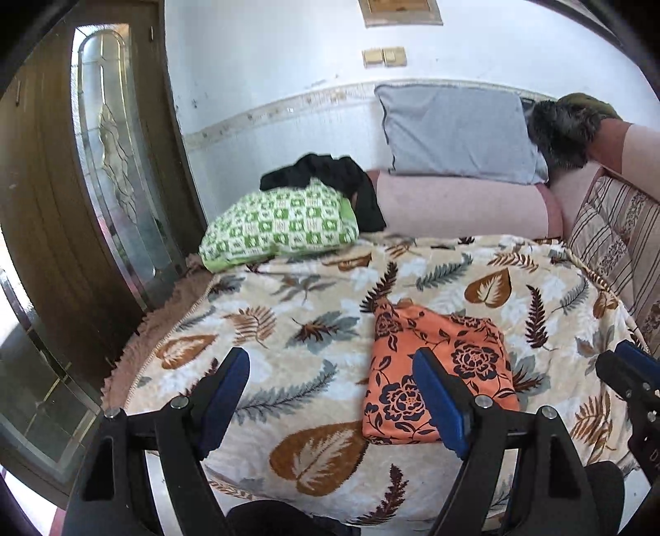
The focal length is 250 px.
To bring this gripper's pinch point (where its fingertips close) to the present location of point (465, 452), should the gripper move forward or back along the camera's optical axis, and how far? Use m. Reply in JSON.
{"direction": "back", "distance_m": 0.075}

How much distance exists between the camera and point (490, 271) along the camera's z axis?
0.588m

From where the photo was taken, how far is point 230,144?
41.50 inches

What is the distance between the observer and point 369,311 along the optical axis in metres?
0.558

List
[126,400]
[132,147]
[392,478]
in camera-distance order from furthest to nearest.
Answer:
[132,147]
[126,400]
[392,478]

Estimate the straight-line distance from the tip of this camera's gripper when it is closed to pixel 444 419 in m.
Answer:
0.072

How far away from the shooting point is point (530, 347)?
37.2 cm

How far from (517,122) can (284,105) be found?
960 millimetres

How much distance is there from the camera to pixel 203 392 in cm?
7.7

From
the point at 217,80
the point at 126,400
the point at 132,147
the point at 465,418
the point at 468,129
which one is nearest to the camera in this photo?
the point at 465,418

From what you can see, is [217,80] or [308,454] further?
[217,80]

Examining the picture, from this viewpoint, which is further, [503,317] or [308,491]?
[503,317]

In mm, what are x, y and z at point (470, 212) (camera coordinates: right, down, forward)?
(454, -232, 702)

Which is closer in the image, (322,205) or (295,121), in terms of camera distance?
(322,205)

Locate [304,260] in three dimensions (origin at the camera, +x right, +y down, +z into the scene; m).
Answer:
(-0.075, -0.070, 0.757)

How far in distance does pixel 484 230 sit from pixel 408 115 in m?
0.477

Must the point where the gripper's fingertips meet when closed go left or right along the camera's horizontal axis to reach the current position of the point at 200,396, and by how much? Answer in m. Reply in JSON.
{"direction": "left", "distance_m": 0.045}

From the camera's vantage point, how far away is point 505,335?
1.378ft

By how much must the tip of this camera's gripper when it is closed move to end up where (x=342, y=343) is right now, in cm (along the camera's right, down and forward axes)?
(2.6, 8.1, 35.5)

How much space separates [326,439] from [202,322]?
0.443 metres

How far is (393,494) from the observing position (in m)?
0.243

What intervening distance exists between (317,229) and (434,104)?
63.4cm

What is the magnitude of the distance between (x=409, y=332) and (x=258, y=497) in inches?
14.15

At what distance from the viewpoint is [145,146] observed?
2.649 ft

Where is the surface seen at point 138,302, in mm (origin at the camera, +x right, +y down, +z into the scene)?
(-838, 80, 883)

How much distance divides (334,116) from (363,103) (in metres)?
0.134

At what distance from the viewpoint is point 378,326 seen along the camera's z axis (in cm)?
43.7
